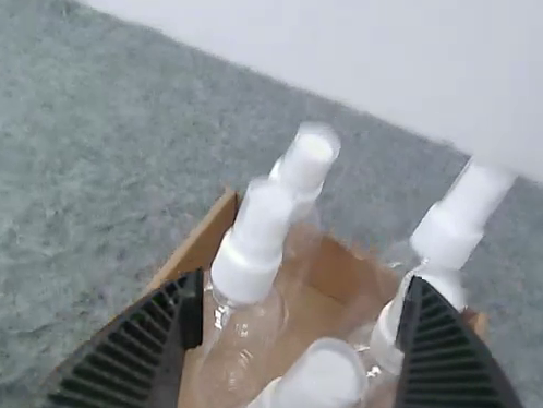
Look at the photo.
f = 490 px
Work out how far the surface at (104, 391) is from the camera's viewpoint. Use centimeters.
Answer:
8.6
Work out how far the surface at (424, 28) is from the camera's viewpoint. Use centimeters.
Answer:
47.3
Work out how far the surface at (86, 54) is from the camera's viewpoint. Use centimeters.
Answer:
52.4
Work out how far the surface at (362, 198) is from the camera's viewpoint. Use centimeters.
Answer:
46.2
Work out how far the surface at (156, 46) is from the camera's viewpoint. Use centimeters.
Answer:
55.1
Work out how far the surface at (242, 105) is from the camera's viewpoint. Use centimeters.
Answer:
51.4
